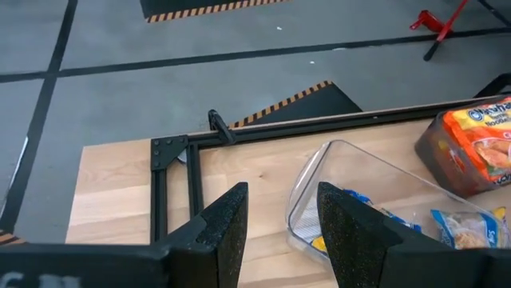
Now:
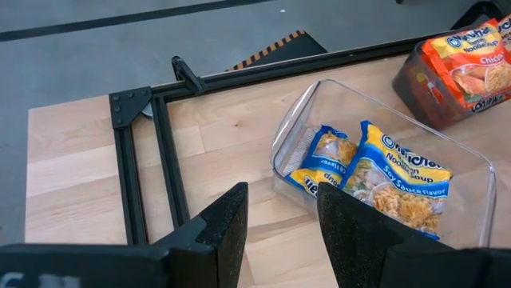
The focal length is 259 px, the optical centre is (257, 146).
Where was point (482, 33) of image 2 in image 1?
[505, 108]
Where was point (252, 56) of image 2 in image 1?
[280, 102]
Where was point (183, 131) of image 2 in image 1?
[211, 178]
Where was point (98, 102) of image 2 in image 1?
[141, 144]
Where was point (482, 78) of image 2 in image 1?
[506, 153]
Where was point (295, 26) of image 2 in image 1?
[323, 76]
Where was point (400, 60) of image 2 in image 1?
[423, 125]
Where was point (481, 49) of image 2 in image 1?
[504, 124]
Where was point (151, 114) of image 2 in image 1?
[185, 160]
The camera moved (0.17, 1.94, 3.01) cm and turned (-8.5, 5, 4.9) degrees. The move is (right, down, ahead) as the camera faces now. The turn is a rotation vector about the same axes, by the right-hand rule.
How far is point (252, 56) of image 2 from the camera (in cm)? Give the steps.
Match in image 1: (280, 102)
Lens distortion: small
With the camera's turn undone = (280, 102) rotated by (8.5, -5, -4.9) degrees = (252, 60)
Shift in y = 60 − 56 = 4 px, too small to triangulate
Depth by eye ≈ 152.0 cm
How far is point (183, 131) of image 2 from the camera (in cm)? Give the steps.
Match in image 1: (211, 178)
Lens distortion: small
With the camera's turn undone = (211, 178) rotated by (8.5, -5, -4.9) degrees = (189, 144)
Shift in y = 144 − 131 = 13 px
Pixels from centre = 144 − 146 = -2 px
Depth = (focal length × move down − pixels from centre × move ahead) ÷ shift = (259 × 1.94 − (-2) × 3.01) ÷ 13 = (502.46 − (-6.02)) ÷ 13 = 508.48 ÷ 13 = 39.1 cm
